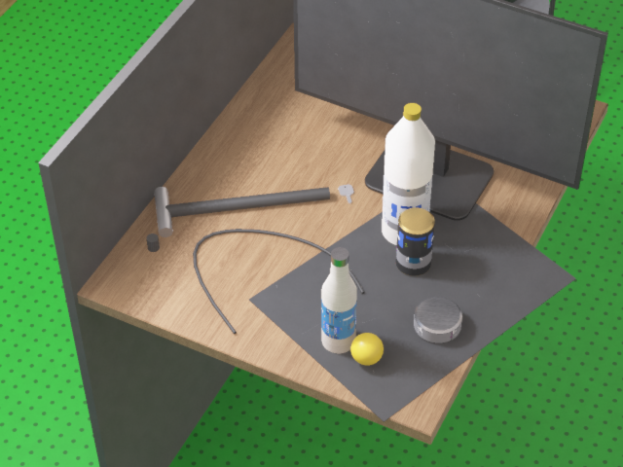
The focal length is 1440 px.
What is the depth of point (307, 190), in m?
2.80
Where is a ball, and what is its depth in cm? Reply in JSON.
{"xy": [367, 348], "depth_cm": 249.8}
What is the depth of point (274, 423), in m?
3.48
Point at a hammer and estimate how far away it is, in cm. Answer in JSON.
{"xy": [228, 204], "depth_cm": 277.6}
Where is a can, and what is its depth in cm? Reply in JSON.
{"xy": [437, 319], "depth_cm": 256.2}
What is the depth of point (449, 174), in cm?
284.3
